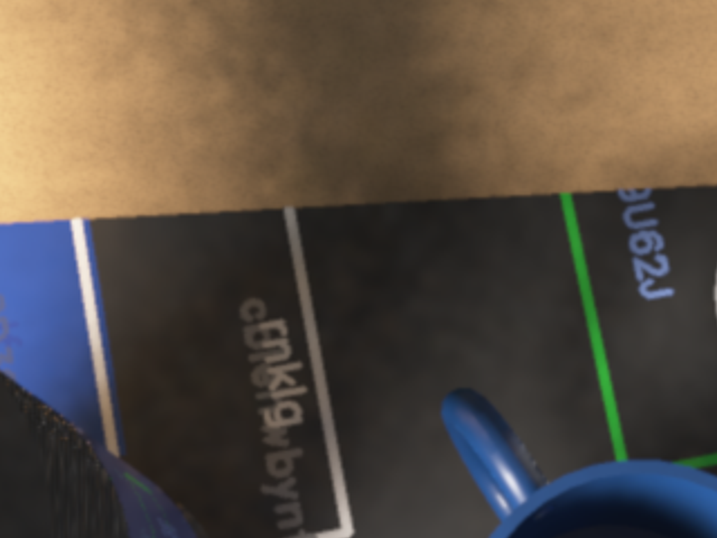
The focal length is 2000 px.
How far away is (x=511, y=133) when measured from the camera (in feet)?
1.687

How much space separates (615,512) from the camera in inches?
20.20

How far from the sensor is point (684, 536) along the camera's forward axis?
52.5 centimetres

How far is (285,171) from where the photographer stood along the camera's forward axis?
54.0 centimetres

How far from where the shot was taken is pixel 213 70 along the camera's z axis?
0.459m

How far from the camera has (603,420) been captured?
55.6 centimetres

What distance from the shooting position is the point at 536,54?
1.497ft

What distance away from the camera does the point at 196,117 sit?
492 millimetres
